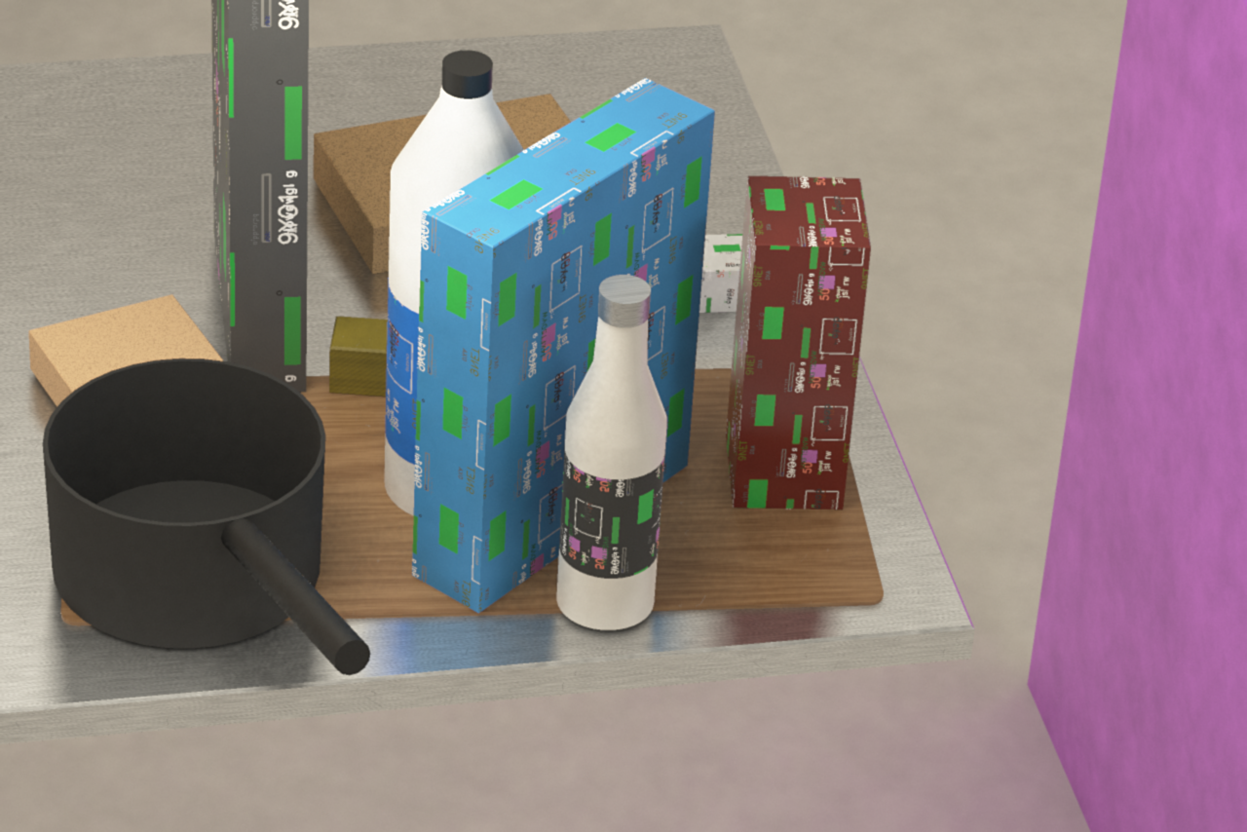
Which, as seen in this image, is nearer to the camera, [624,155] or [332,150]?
[624,155]

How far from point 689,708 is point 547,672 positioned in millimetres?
1062

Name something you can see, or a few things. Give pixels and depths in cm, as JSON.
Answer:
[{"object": "pot", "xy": [190, 472], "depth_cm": 250.3}, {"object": "cube", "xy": [358, 357], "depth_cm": 257.8}]

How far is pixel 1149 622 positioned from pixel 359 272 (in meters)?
0.783

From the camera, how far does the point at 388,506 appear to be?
2503 mm

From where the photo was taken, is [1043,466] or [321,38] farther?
[321,38]

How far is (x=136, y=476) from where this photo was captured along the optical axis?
98.18 inches

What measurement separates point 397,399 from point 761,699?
1070mm

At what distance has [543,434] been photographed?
7.848ft

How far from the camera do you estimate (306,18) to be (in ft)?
7.971

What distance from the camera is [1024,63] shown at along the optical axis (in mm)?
4361

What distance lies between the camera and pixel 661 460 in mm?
2361

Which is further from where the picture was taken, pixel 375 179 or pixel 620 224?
pixel 375 179

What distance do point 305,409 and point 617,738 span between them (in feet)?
3.406

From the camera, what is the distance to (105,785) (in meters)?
3.326

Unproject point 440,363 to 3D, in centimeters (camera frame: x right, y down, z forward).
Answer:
(-10.8, -3.1, 233.8)

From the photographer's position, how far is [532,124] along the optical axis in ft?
9.222

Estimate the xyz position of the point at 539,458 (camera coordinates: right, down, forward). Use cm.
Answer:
(-5.1, 2.6, 240.0)
